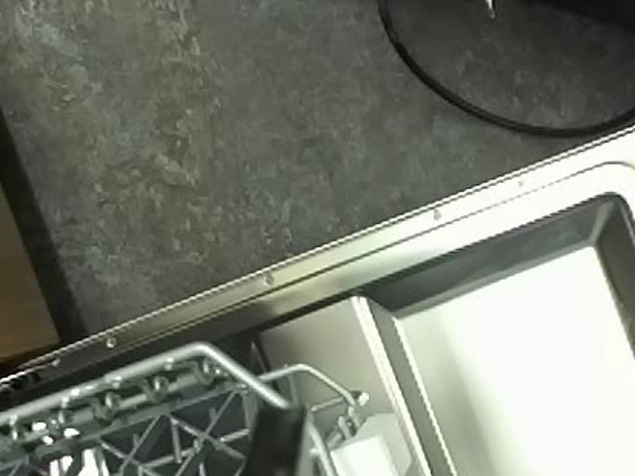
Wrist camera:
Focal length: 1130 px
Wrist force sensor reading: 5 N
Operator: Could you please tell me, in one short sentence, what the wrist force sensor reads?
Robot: The wrist force sensor reads 5 N.
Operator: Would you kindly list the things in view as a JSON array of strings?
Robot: ["open dishwasher door", "dishwasher rack", "dark floor", "black cable", "wooden surface"]
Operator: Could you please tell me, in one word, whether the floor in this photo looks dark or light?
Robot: Dark
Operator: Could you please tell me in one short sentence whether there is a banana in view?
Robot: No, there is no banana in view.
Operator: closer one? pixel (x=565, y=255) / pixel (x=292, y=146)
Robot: Pixel (x=565, y=255).
